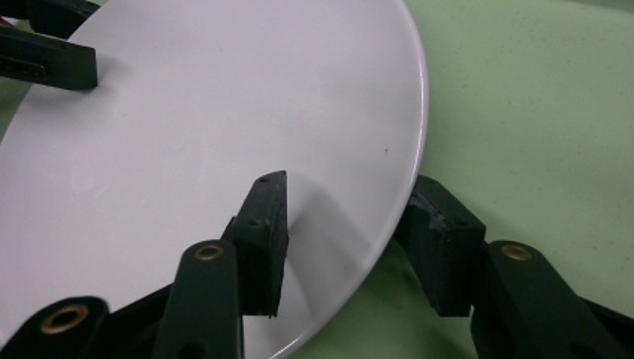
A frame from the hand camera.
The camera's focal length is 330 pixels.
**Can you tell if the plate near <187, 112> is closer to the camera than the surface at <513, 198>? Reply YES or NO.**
NO

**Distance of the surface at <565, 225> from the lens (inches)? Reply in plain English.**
From the viewpoint of this photo, the surface at <565, 225> is 4 inches away.

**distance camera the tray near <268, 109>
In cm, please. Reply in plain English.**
Relative to the camera, the tray near <268, 109> sits at a depth of 12 centimeters.

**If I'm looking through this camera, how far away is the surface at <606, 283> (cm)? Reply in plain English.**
From where the picture was taken, the surface at <606, 283> is about 9 centimeters away.

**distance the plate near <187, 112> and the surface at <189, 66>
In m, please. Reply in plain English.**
The actual distance between the plate near <187, 112> and the surface at <189, 66> is close to 0.03 meters.

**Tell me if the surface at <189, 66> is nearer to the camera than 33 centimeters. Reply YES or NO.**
YES

